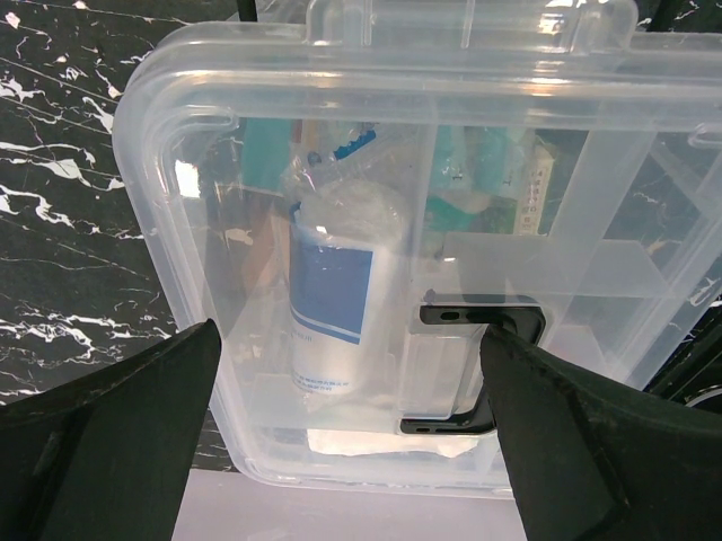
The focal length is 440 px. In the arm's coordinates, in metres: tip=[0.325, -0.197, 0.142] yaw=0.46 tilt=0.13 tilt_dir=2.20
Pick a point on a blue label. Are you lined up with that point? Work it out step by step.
Blue label: at (329, 276)
Going straight down, the gripper lands at: (347, 329)
Offset right in the picture ≈ -0.005 m
Offset up in the picture ≈ 0.027 m
Picture right, in the arm's axes = (cos(yaw), sin(yaw)) = (cos(0.46), sin(0.46)) = (0.896, 0.444)
Picture up, in the arm's axes = (-sin(yaw), cos(yaw)) = (-0.444, 0.896)
Move = offset right * picture right + offset up * picture up = -0.005 * (0.896, 0.444) + 0.027 * (-0.444, 0.896) = (-0.016, 0.022) m
Goal = tip + move = (0.325, -0.197) + (-0.016, 0.022) = (0.309, -0.175) m
Length of the move = sqrt((-0.016)^2 + 0.022^2) = 0.027 m
Lined up (within 0.02 m)? 0.027 >= 0.02, so no
